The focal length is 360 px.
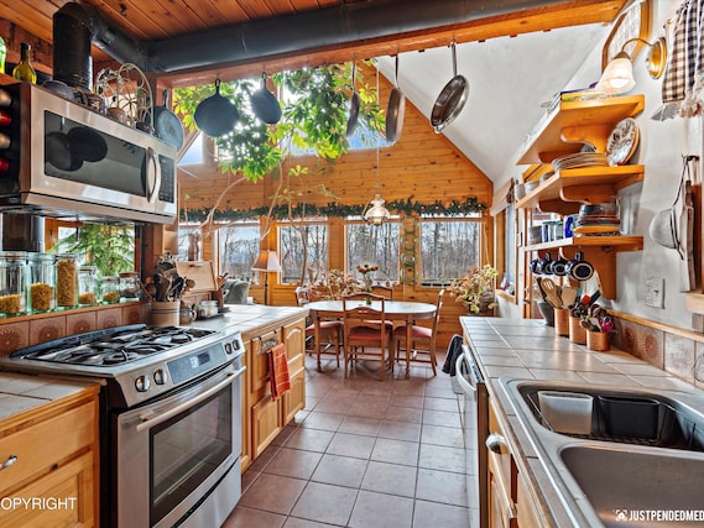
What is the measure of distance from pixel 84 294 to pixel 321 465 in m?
1.62

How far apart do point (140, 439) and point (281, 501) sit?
99cm

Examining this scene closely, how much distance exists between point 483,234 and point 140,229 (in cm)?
451

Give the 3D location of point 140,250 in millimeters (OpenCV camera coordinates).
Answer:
(-1259, -81, 2060)

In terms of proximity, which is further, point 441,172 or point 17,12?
point 441,172

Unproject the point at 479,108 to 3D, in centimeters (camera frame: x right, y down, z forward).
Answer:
(122, -150, 350)

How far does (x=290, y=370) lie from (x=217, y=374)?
1026mm

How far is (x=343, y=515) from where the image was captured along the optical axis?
1.76 metres

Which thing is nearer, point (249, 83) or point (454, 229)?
point (249, 83)

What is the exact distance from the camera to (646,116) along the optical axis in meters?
1.52

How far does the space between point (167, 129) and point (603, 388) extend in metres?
2.41

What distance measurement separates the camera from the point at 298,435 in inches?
98.9

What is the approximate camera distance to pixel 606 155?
69.4 inches

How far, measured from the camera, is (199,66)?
2.04 meters

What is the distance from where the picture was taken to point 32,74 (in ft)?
4.49

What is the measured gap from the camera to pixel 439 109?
2060mm

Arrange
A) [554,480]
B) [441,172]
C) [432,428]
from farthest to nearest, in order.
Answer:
[441,172] → [432,428] → [554,480]

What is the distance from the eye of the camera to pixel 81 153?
4.49 feet

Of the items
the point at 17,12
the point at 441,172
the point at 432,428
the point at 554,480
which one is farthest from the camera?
the point at 441,172

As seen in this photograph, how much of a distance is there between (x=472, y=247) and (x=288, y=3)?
4354mm

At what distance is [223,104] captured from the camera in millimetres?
2161

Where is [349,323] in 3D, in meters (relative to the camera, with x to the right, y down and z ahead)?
(-0.04, 0.65, 3.92)
